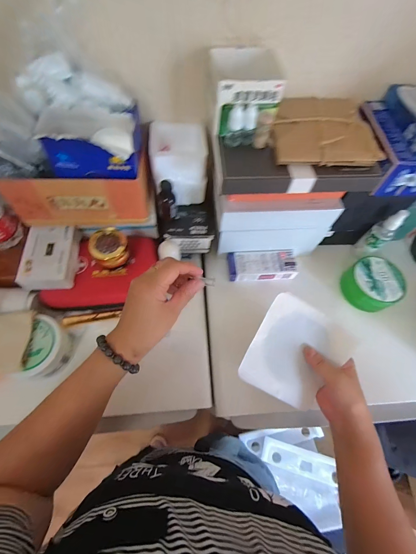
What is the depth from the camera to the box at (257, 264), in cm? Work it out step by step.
Edges: (227, 267), (296, 264)
Actual size across the view ≈ 13.9 cm
Apparent size = √((296 - 227)² + (267 - 264)²) = 69 px
Focal length ≈ 260 px
Depth = focal length × actual size / apparent size = 260 × 13.9 / 69 = 52.4 cm
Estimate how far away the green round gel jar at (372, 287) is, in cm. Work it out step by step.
Edges: (339, 284), (406, 284)
Actual size across the view ≈ 13.1 cm
Apparent size = 406 - 339 = 67 px
Depth = focal length × actual size / apparent size = 260 × 13.1 / 67 = 50.8 cm
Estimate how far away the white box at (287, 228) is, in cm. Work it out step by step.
Edges: (215, 212), (344, 209)
Actual size across the view ≈ 23.3 cm
Apparent size = √((344 - 215)² + (212 - 209)²) = 129 px
Depth = focal length × actual size / apparent size = 260 × 23.3 / 129 = 47.0 cm
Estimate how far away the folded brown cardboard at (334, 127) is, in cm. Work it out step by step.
Edges: (271, 144), (380, 147)
Actual size across the view ≈ 16.2 cm
Apparent size = √((380 - 271)² + (147 - 144)²) = 109 px
Depth = focal length × actual size / apparent size = 260 × 16.2 / 109 = 38.6 cm
